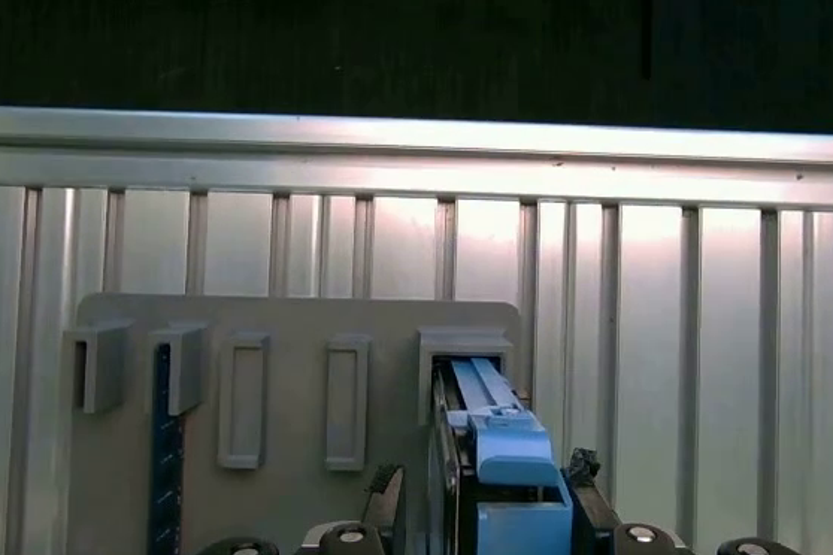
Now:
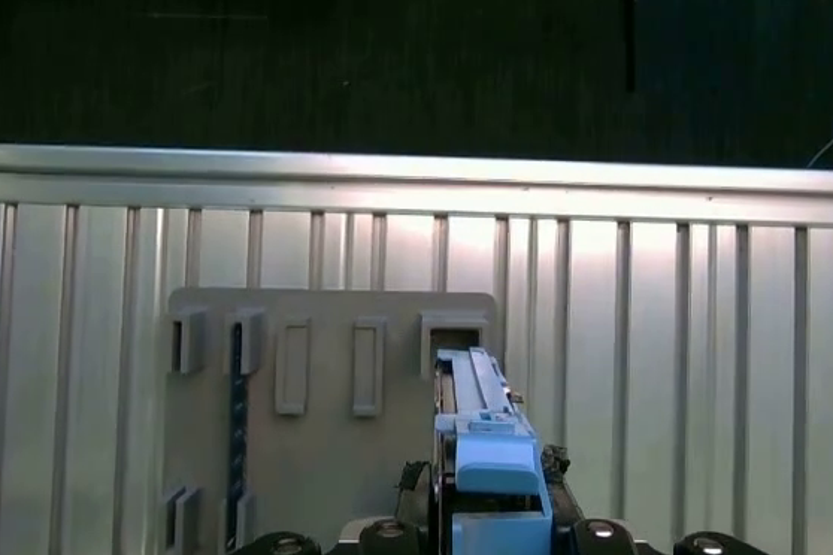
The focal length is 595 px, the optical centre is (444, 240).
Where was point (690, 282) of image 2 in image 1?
[778, 286]
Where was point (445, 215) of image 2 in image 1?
[452, 198]
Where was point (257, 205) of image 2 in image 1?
[200, 184]
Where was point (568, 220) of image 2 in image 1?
[616, 204]
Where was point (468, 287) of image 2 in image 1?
[482, 295]
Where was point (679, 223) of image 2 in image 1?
[764, 208]
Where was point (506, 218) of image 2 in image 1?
[535, 202]
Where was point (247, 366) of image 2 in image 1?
[177, 403]
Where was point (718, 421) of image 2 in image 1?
[817, 474]
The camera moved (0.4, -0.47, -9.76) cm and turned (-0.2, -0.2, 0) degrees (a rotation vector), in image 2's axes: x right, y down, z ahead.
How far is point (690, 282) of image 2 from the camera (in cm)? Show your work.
In image 1: (778, 286)
Lens distortion: small
With the camera's turn undone = (778, 286) rotated by (0.2, 0.2, 0) degrees = (781, 284)
Disparity in x = 781 − 690 = 91 px
Pixels from centre = 781 − 444 = 337 px
Depth = (focal length × move right − pixels from centre × move ahead) / disparity = (595 × 0.4 − 337 × (-9.76)) / 91 = (238 − (-3289.12)) / 91 = 3527.12 / 91 = 38.8 cm
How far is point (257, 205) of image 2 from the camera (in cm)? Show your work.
In image 1: (200, 184)
Lens distortion: small
With the camera's turn undone = (200, 184) rotated by (0.2, 0.2, 0) degrees = (202, 182)
Disparity in x = 202 − 257 = -55 px
Pixels from centre = 202 − 444 = -242 px
Depth = (focal length × move right − pixels from centre × move ahead) / disparity = (595 × 0.4 − (-242) × (-9.76)) / (-55) = (238 − 2361.92) / (-55) = -2123.92 / (-55) = 38.6 cm
